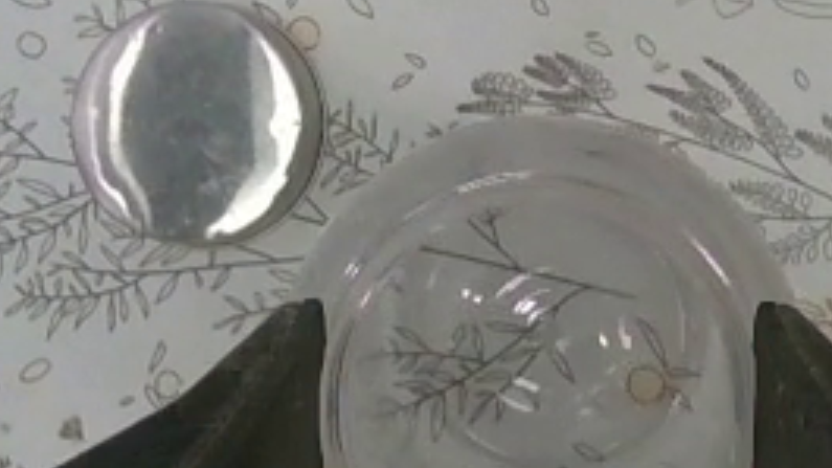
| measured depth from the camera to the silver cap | 26.8 cm. |
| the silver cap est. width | 5.6 cm. |
